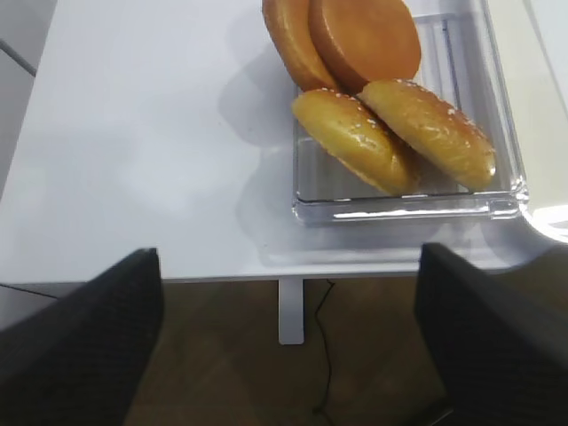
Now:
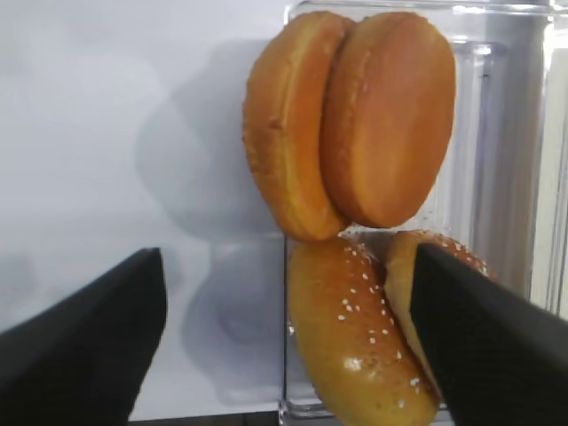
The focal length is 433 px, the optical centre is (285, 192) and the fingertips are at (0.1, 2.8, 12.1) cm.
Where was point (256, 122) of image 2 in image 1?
out of view
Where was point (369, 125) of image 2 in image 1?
[333, 4]
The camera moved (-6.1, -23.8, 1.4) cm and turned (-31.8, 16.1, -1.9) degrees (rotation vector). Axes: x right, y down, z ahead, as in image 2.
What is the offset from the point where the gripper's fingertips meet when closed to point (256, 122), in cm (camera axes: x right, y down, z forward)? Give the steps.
Same point in image 1: out of view, so can't triangulate
Estimated depth: about 15.2 cm
Right of the camera = (x - centre x) * depth / focal length = (256 - 285) * 15.2 / 433 = -1.0 cm
Down from the camera = (y - centre y) * depth / focal length = (122 - 192) * 15.2 / 433 = -2.5 cm
From the fingertips = (right, down, depth) - fingertips = (-1.0, -2.5, 15.2) - (0.1, 2.8, 12.1) = (-1.1, -5.3, 3.1) cm
Between the fingers? no
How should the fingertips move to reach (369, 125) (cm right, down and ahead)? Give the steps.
Same point in image 1: (333, 4)
Lens distortion: small
Without the rotation = (333, 4) rotated by (31.8, -16.1, 1.9) degrees = (214, -436)
Shift in y = -436 - 125 = -561 px
Pixels from centre = -436 - 192 = -628 px
Depth = (focal length * move down - pixels from centre * move ahead) / shift = (433 * (-23.8) - (-628) * 1.4) / (-561) = (-10305.4 - (-879.2)) / (-561) = -9426.2 / (-561) = 16.8 cm
Right of the camera = (x - centre x) * depth / focal length = (369 - 285) * 16.8 / 433 = 3.3 cm
Down from the camera = (y - centre y) * depth / focal length = (125 - 192) * 16.8 / 433 = -2.6 cm
From the fingertips = (right, down, depth) - fingertips = (3.3, -2.6, 16.8) - (0.1, 2.8, 12.1) = (3.2, -5.4, 4.7) cm
Between the fingers? no
